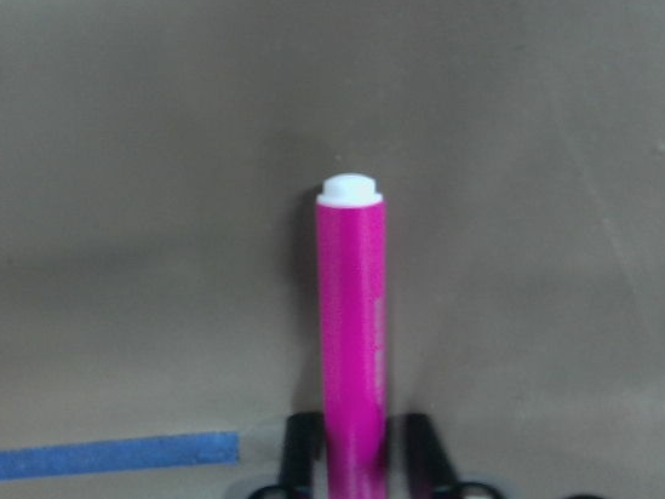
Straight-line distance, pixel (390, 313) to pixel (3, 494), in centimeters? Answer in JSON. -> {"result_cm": 13.7}
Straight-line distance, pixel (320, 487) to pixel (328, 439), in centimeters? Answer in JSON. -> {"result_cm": 2.2}
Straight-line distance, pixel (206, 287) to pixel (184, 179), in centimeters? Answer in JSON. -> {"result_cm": 3.1}
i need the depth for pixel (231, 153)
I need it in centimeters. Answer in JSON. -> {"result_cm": 14.8}
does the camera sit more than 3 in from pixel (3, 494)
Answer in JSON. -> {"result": true}
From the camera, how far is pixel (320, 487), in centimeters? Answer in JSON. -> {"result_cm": 16.8}
